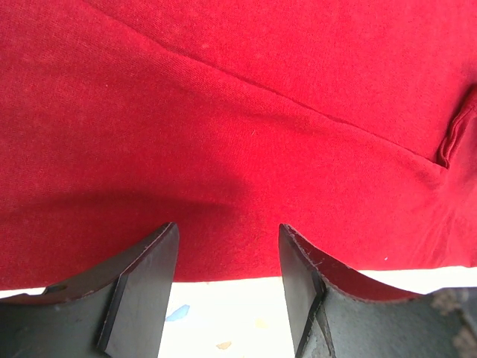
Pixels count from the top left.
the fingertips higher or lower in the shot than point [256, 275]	Higher.
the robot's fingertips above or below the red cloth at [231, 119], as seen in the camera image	Below.
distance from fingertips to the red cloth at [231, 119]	6 cm.
